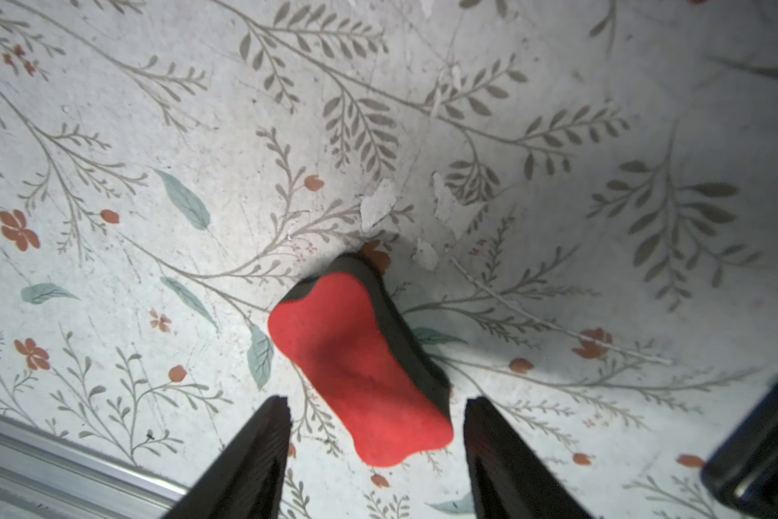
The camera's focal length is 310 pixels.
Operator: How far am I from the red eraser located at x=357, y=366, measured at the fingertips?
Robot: About 0.6 in.
